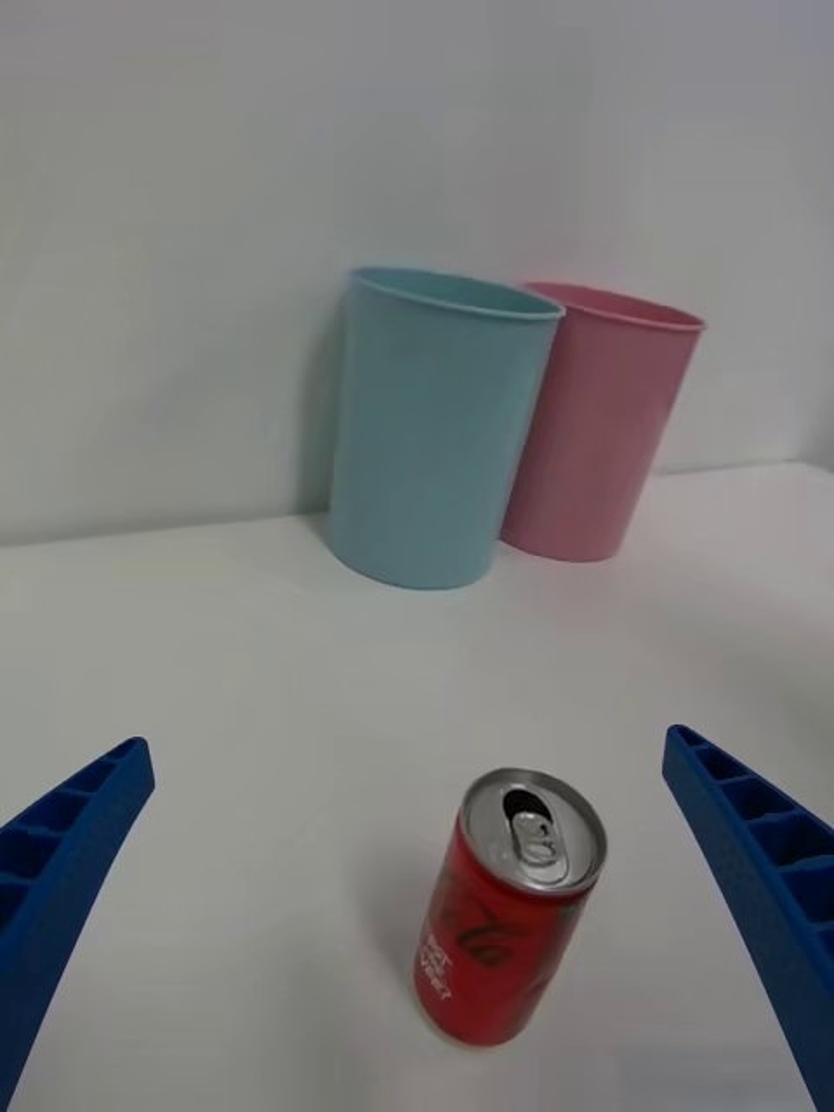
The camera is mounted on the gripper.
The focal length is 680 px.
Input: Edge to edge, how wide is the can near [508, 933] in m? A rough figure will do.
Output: around 0.05m
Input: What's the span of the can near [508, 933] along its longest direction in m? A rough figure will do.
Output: around 0.11m
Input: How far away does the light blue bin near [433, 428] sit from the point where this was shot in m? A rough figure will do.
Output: around 0.49m
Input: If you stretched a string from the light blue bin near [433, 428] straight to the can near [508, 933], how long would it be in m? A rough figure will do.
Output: around 0.34m
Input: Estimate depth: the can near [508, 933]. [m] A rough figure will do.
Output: around 0.23m
